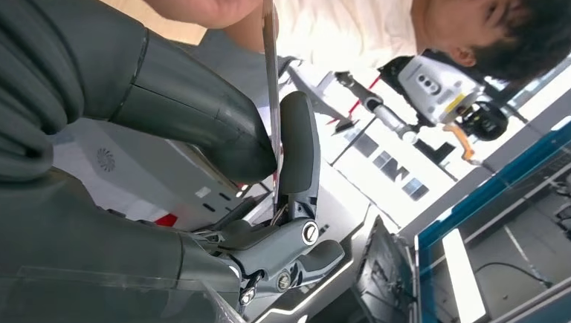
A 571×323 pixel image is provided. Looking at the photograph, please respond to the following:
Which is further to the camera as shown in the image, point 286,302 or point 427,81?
point 286,302

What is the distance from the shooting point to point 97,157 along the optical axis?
3.767 ft

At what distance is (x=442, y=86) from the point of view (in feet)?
5.747

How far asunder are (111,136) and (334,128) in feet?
9.677

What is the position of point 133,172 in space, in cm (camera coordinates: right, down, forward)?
(-53.5, 3.9, 110.7)

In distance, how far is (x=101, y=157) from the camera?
1141mm

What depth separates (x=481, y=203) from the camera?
3.976 m

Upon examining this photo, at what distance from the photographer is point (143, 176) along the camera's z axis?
3.600 feet

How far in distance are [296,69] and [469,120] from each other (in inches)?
96.90

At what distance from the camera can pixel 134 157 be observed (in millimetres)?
1099

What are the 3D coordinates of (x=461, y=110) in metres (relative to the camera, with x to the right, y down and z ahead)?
(0.960, -0.280, 1.781)

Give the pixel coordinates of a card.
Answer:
(270, 87)

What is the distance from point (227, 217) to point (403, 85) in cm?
134.0

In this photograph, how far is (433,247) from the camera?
4281 millimetres

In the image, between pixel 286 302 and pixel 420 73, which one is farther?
pixel 286 302

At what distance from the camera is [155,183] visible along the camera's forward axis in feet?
3.573

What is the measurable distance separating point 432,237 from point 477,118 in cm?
287.1
